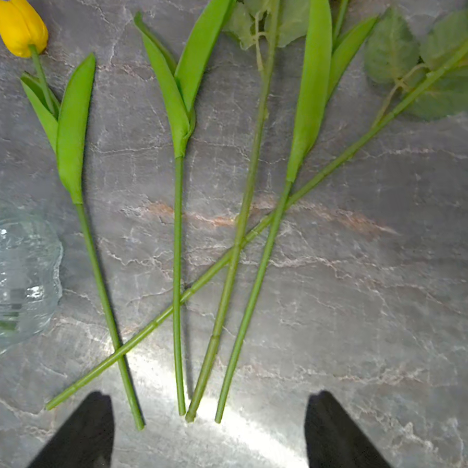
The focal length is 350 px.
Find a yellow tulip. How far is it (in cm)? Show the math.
Position in the image: (21, 26)
Endpoints: (0, 34), (39, 16)
Apparent size = √((39 − 0)² + (34 − 16)²) = 43 px
Real size ≈ 3.2 cm
Distance from the camera = focal length × real size ÷ apparent size = 350 × 3.2 ÷ 43 = 26.0 cm
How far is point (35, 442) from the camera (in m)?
0.271
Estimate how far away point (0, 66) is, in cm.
30.6
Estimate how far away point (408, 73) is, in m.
0.223
